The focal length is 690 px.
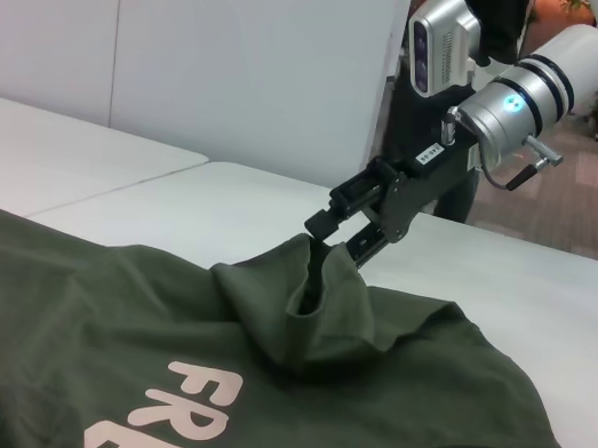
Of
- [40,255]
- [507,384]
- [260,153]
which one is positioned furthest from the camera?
[260,153]

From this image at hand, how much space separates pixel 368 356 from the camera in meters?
0.429

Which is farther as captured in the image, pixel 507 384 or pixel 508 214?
pixel 508 214

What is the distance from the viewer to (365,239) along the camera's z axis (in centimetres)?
50.5

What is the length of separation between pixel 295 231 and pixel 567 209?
312.7cm

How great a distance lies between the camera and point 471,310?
1.941 feet

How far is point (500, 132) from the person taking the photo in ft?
1.602

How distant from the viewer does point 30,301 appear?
465mm

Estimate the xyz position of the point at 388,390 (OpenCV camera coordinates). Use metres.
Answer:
(0.055, 0.102, 0.431)

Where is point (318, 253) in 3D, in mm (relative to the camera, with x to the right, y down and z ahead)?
(13, 20, 480)

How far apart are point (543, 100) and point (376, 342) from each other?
0.690 feet

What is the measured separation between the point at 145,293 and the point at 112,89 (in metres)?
0.624

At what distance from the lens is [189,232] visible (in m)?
0.654

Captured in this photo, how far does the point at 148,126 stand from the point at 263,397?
0.678 meters

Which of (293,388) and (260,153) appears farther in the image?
(260,153)

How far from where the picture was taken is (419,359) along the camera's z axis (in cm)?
45.1

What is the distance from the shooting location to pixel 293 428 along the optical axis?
38.4cm

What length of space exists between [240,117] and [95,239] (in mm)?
403

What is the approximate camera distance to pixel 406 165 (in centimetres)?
48.5

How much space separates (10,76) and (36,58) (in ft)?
0.184

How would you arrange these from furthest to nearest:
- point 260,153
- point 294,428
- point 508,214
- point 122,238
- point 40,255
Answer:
point 508,214 > point 260,153 > point 122,238 > point 40,255 > point 294,428

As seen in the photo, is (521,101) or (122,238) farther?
(122,238)

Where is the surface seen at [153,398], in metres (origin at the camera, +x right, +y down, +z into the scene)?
(-0.081, 0.097, 0.387)
